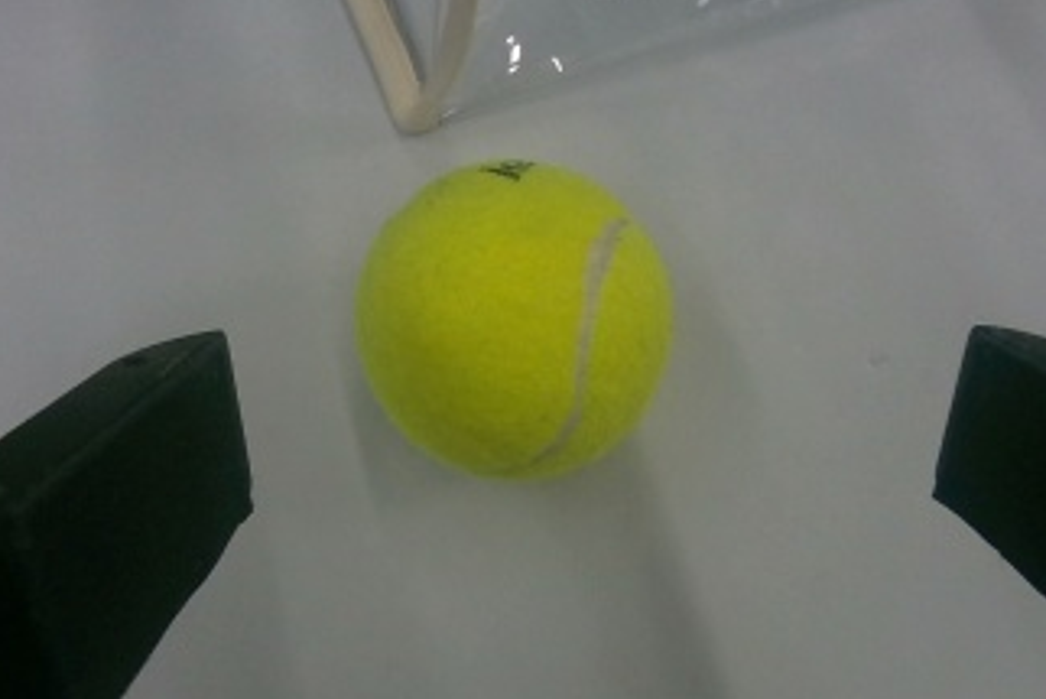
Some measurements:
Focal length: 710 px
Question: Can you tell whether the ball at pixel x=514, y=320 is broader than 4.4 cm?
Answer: Yes.

